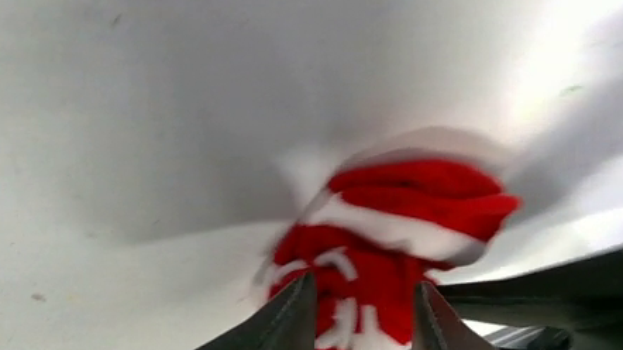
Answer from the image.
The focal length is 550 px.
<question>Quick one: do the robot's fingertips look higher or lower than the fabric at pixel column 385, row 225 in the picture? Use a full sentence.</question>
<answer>The robot's fingertips are lower in the picture.</answer>
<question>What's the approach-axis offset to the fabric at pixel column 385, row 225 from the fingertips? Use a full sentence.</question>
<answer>Only counting the approach direction, the fabric at pixel column 385, row 225 is forward of the fingertip plane by 0.033 m.</answer>
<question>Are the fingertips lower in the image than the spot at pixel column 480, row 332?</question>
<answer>No.</answer>
